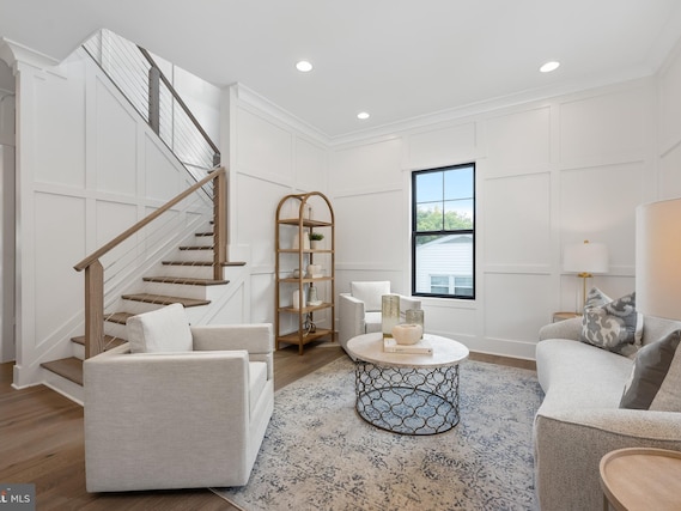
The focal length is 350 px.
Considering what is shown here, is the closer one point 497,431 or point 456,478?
point 456,478

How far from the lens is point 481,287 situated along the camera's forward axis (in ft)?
12.8

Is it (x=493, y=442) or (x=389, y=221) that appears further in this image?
(x=389, y=221)

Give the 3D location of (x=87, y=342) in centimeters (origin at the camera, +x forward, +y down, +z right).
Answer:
(219, 56, -162)

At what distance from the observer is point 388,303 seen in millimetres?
2666

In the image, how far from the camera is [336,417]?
2322mm

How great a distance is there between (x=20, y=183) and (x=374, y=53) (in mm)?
3089

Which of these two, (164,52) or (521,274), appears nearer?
(164,52)

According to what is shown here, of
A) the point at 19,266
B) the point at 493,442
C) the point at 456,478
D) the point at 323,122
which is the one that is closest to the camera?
the point at 456,478

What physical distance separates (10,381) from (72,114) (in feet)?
7.92

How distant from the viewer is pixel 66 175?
310 centimetres

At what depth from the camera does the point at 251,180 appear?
3752mm

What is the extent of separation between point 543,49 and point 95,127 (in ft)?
13.5

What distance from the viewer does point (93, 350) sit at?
7.27 feet

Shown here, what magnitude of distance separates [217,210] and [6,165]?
2.15 metres

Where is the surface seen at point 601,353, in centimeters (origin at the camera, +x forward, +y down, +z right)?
(235, 66, 175)

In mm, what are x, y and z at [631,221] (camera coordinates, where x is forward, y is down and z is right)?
(3188, -305, 2645)

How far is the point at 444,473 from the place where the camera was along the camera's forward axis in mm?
1745

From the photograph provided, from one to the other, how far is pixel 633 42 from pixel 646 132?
813 millimetres

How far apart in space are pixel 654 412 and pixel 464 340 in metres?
2.86

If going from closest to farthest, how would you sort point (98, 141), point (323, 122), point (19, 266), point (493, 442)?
point (493, 442) < point (19, 266) < point (98, 141) < point (323, 122)

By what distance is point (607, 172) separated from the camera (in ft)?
10.8

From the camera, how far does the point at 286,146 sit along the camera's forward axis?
13.9 feet
